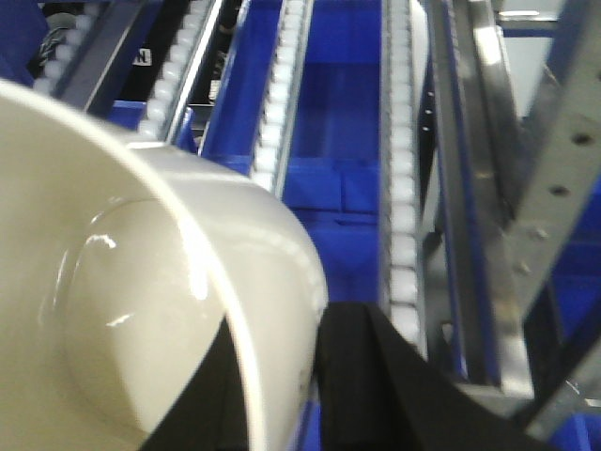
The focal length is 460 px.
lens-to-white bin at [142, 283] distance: 17 cm
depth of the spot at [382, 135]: 54 cm
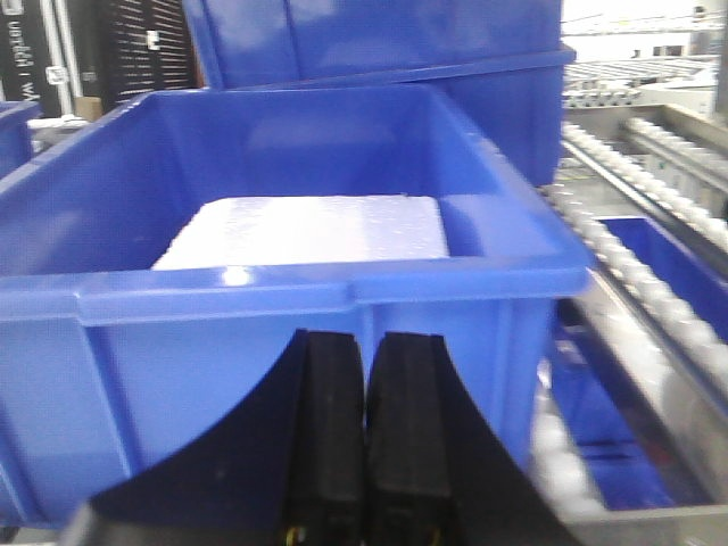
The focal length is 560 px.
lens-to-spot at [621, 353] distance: 43 cm
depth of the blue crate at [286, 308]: 25 cm
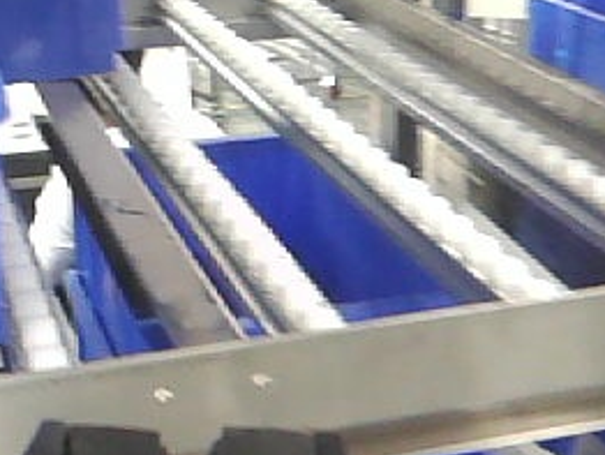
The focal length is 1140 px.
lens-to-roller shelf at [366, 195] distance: 91 cm
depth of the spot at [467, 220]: 81 cm
